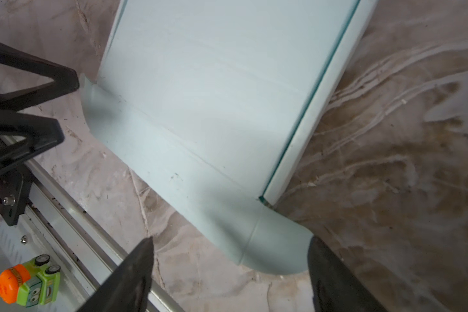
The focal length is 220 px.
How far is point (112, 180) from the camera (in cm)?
21.3
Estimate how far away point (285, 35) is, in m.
0.10
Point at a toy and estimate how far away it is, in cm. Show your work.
Position in the image: (27, 285)
Edges: (22, 263), (39, 303)
Span in pixels = sqrt((39 - 22)**2 + (303 - 263)**2) = 43 px
Physical span ~ 4.2 cm
Distance from the camera = focal length * physical span / span in pixels = 220 * 4.2 / 43 = 21.5 cm
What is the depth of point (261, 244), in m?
0.11
